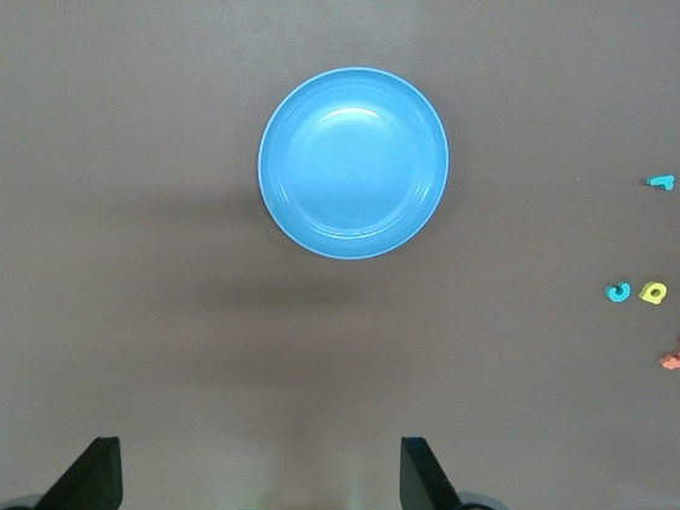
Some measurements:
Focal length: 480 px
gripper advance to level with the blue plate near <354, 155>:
35.6 centimeters
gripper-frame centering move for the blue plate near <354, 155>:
Right by 7.7 centimeters, up by 15.1 centimeters
